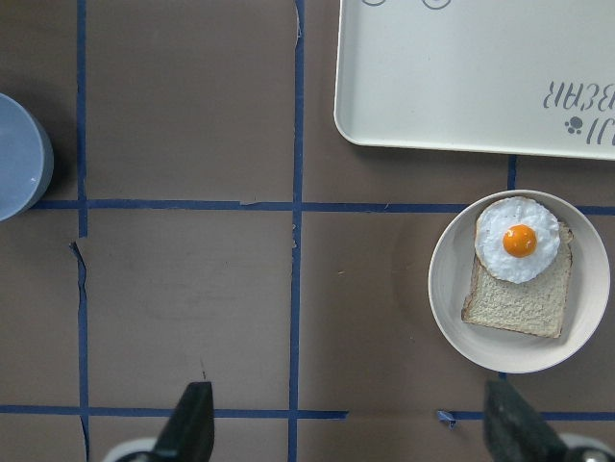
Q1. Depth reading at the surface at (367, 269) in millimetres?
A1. The photo places the surface at (367, 269) at a depth of 508 millimeters.

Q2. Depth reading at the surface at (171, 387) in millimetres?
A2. The photo places the surface at (171, 387) at a depth of 515 millimeters.

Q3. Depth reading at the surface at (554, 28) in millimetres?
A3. The photo places the surface at (554, 28) at a depth of 493 millimeters.

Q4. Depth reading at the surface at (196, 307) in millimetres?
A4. The photo places the surface at (196, 307) at a depth of 510 millimeters.

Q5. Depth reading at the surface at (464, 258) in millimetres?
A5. The photo places the surface at (464, 258) at a depth of 502 millimeters.

